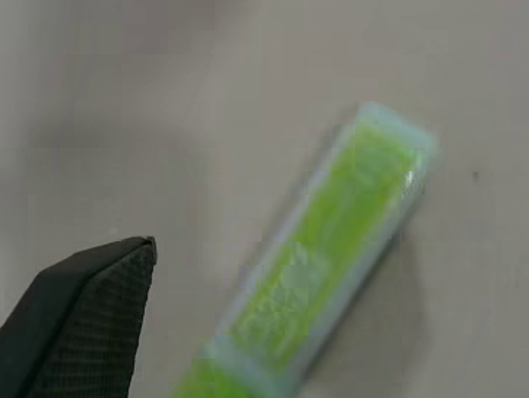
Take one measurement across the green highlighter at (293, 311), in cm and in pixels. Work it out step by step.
Physical size ≈ 2.7 cm
Opposite edges: (243, 280), (330, 334)
Size in pixels = sqrt((330 - 243)^2 + (334 - 280)^2) = 102 px
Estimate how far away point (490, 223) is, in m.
0.137
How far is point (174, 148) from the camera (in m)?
0.161
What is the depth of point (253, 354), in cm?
14.0
